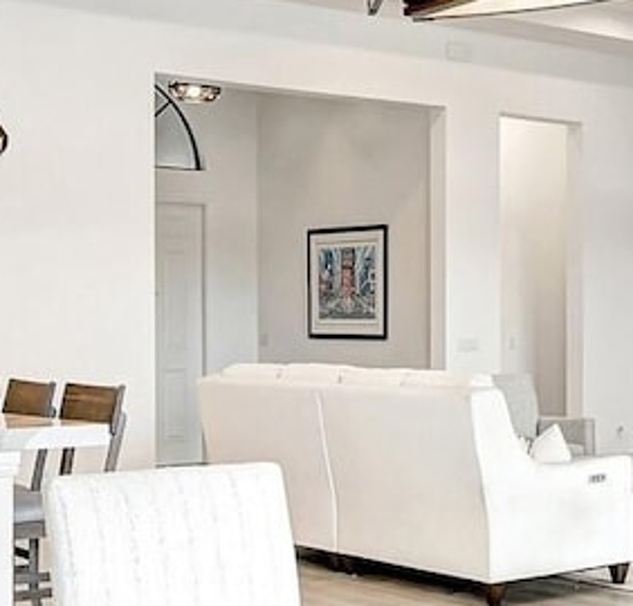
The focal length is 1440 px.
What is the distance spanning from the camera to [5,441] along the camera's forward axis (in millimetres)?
4461

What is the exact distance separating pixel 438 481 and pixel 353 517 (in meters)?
0.67

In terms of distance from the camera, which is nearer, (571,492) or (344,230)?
(571,492)

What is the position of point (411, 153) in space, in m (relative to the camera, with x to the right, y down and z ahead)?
(0.69, -1.08, 10.39)

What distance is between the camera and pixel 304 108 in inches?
451

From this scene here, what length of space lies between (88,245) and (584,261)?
403 cm

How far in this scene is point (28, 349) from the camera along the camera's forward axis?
7.86 metres

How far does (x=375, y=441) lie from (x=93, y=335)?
2416mm

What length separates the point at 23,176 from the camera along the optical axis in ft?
25.7

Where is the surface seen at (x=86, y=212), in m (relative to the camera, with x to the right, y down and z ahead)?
(-1.28, -0.51, 8.06)

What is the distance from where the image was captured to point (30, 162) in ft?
25.8

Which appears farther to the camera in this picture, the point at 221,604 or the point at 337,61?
the point at 337,61

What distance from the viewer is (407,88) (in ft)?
30.8

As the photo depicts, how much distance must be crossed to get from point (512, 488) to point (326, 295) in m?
5.24

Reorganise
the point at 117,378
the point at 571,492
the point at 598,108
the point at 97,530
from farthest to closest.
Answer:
the point at 598,108 → the point at 117,378 → the point at 571,492 → the point at 97,530

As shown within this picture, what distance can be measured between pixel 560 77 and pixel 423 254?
161 cm

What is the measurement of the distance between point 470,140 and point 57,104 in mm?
3052

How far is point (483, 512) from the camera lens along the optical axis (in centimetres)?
586

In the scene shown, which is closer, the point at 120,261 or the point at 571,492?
the point at 571,492

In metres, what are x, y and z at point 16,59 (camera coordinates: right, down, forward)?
(-1.61, -1.31, 7.77)

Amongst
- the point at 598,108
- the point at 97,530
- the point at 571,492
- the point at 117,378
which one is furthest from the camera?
the point at 598,108

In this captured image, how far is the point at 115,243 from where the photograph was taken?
8.17m

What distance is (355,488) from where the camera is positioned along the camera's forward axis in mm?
6472
